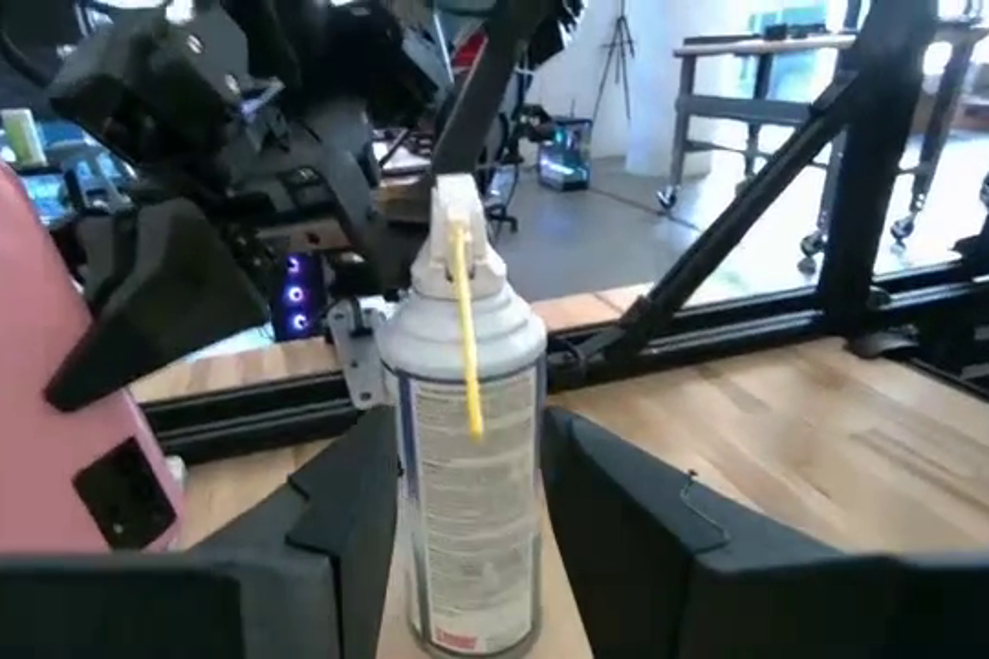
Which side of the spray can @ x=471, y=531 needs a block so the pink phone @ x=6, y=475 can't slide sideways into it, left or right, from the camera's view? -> left
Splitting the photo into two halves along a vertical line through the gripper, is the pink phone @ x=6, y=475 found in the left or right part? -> left
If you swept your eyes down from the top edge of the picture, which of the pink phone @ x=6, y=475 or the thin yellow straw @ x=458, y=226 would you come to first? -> the thin yellow straw
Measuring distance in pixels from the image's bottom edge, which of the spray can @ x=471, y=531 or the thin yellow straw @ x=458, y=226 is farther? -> the thin yellow straw
